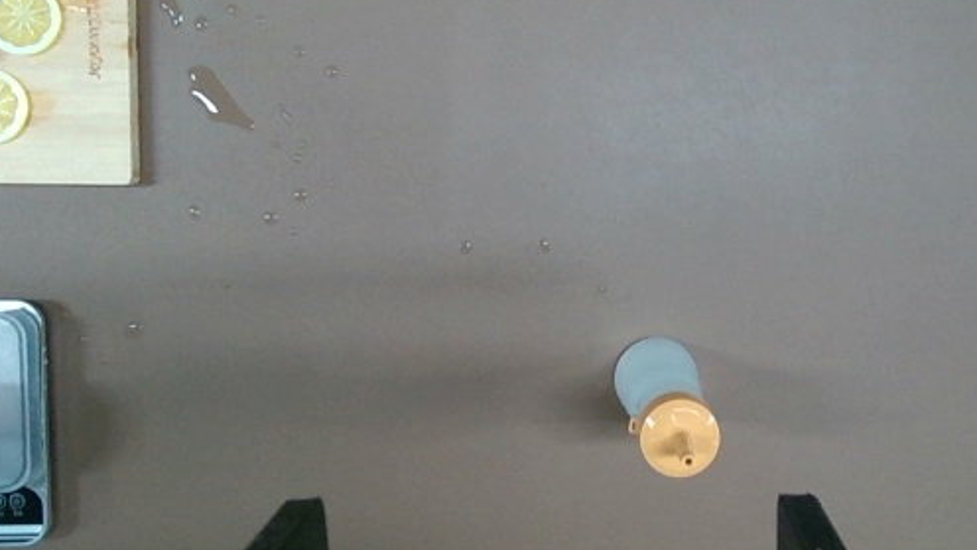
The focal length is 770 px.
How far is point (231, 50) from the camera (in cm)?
62.6
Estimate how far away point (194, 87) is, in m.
0.63
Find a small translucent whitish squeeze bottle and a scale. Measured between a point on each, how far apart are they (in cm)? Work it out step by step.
Small translucent whitish squeeze bottle: at (654, 373), depth ≈ 59.4 cm
Scale: at (6, 328), depth ≈ 59.9 cm
Offset in the image plane ≈ 51.5 cm
Depth offset = 59.9 - 59.4 = 0.5 cm
Straight-line distance = √(offset in the image plane² + depth offset²) = √(51.5² + 0.5²) = 51.5 cm
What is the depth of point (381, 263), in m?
0.64
